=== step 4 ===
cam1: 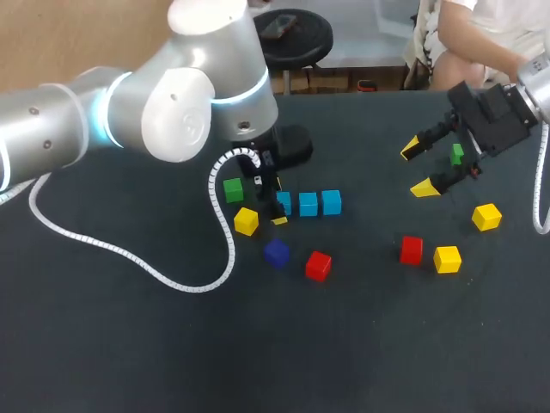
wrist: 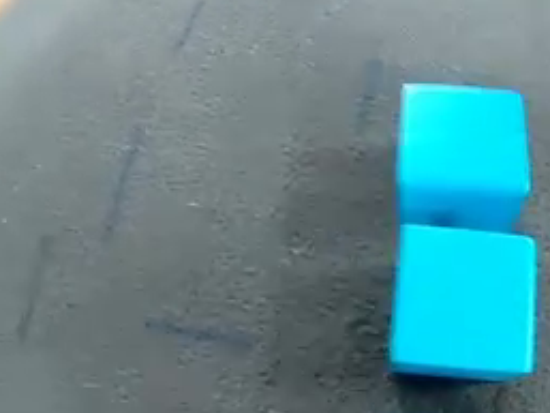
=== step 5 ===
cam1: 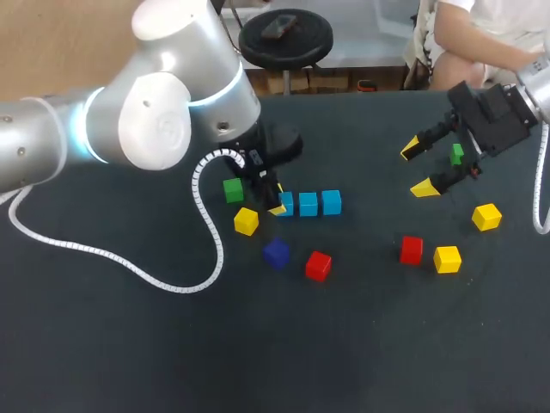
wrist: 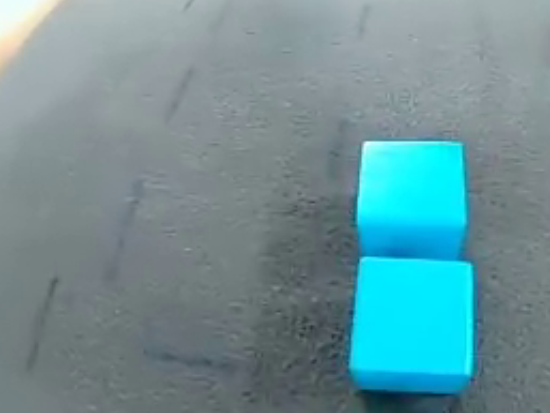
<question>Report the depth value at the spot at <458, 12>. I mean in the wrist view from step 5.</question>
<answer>214mm</answer>
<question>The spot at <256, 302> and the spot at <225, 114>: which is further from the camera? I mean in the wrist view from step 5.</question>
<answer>the spot at <225, 114></answer>
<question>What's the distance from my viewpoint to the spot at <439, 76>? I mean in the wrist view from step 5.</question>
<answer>187mm</answer>
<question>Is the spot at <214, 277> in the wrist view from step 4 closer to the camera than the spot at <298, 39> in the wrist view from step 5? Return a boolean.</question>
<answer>true</answer>
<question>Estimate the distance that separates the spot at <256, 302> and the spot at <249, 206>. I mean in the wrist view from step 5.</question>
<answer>39mm</answer>
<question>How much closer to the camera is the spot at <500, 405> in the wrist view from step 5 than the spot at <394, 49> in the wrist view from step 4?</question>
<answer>46mm</answer>
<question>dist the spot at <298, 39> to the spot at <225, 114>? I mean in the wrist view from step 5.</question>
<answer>58mm</answer>
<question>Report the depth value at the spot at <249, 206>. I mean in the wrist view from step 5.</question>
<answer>171mm</answer>
